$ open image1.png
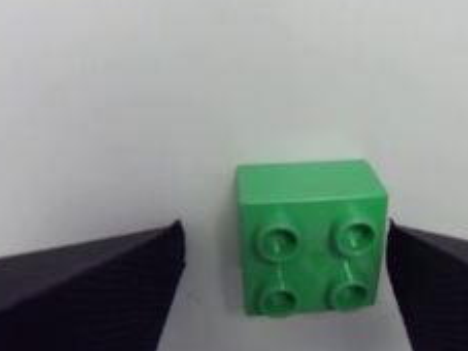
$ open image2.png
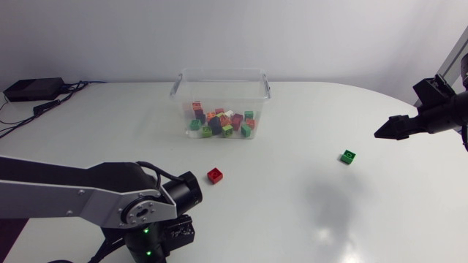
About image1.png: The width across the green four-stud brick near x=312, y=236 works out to 30 mm.
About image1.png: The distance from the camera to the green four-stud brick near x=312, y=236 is 97 mm.
